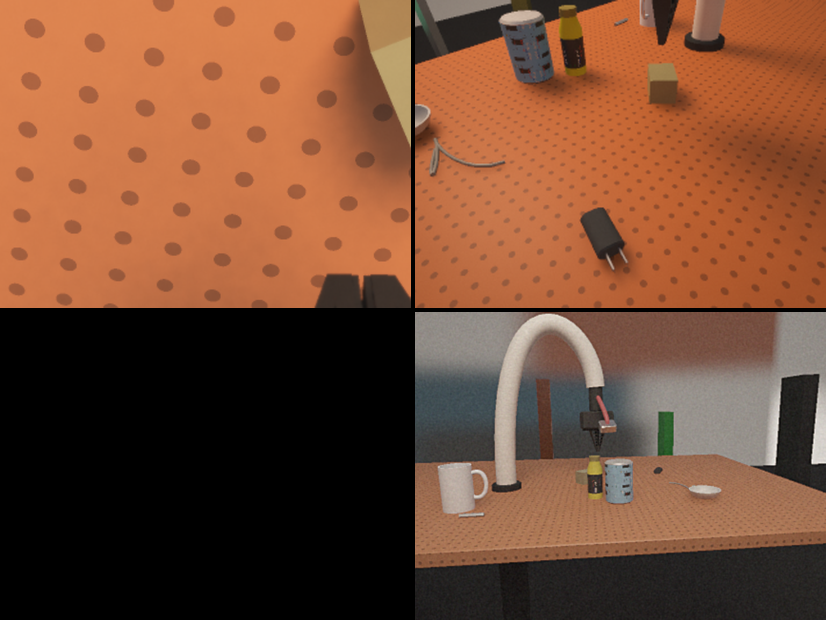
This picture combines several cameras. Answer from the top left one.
(1) Please verify whether the lens is less than 33 centimetres from the surface at [179, 151]. Format: JSON
Solution: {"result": true}
(2) In this picture, how far from the camera is the surface at [387, 28]? Measure in centimeters. Format: JSON
Solution: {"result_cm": 15.0}
(3) Q: distance between the surface at [382, 60] and the surface at [9, 194]? Measure in centimeters. Format: JSON
Solution: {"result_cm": 14.7}
(4) Of the surface at [9, 194] and the surface at [146, 50], which one is farther from the camera? Format: JSON
Solution: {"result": "surface at [9, 194]"}
(5) Is the surface at [212, 240] nearer than 30 centimetres to the camera or not? Format: JSON
Solution: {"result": true}
(6) I want the one farther from the camera, the surface at [382, 60] or the surface at [345, 48]. Format: JSON
Solution: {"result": "surface at [345, 48]"}
